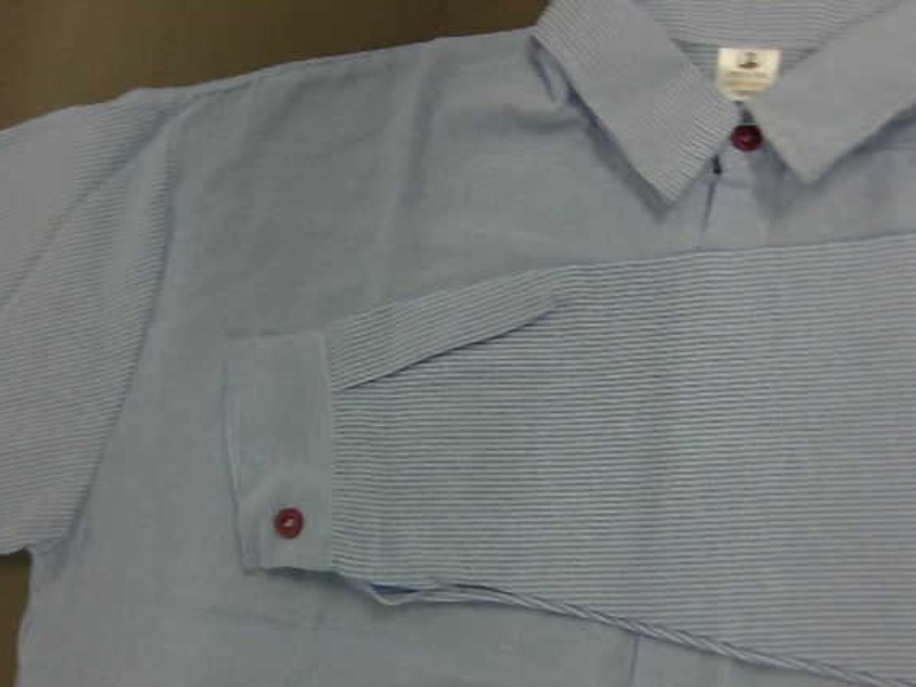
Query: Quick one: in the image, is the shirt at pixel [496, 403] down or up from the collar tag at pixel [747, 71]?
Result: Down.
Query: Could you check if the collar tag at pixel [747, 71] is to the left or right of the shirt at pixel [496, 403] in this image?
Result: Right.
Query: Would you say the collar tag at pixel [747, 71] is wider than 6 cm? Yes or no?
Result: No.
